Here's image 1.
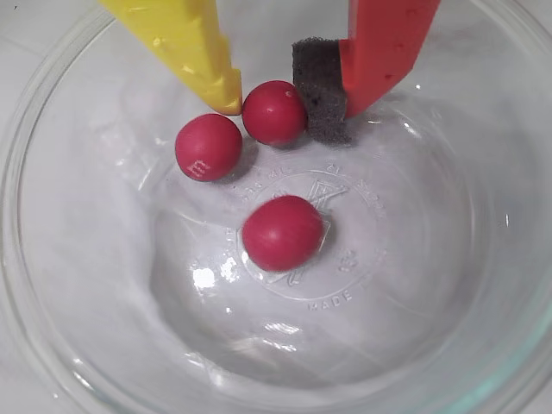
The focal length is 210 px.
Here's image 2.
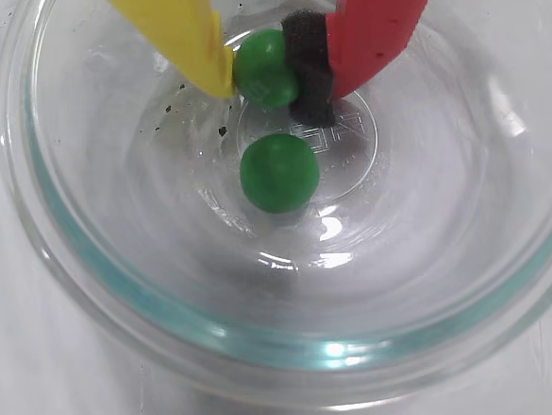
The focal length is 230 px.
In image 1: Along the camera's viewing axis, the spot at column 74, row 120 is 11.8 centimeters out.
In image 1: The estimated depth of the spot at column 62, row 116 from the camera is 11.8 centimeters.
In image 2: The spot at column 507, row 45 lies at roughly 13.2 centimeters from the camera.
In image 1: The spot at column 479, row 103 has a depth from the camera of 10.2 centimeters.
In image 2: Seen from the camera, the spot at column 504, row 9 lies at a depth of 13.0 centimeters.
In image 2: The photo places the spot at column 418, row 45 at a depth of 12.4 centimeters.
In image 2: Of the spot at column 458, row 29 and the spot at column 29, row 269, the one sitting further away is the spot at column 458, row 29.
